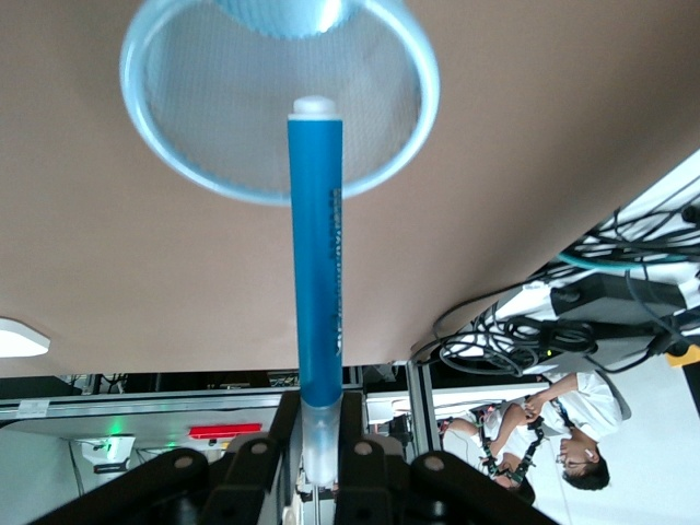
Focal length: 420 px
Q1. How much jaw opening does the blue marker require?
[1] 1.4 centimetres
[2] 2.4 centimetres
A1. 1

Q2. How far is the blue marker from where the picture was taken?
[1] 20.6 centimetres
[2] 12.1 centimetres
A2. 2

